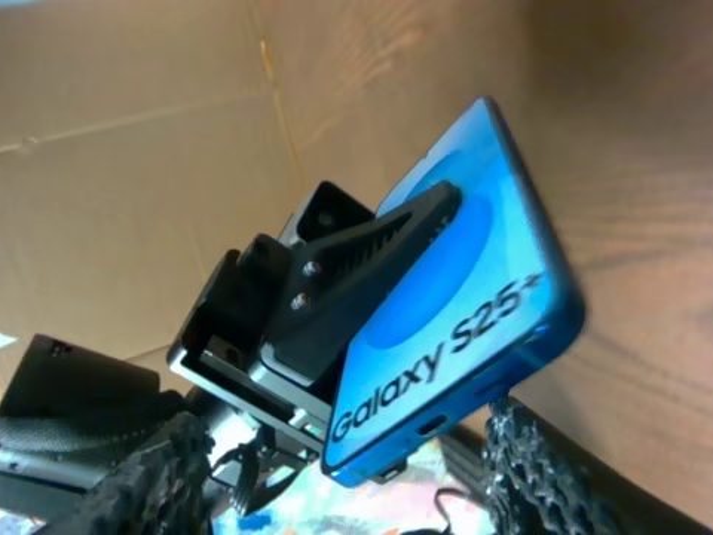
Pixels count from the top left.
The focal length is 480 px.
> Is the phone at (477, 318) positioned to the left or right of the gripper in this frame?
right
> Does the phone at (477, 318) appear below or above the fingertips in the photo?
above
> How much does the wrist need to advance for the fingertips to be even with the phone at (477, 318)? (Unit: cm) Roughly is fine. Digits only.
2
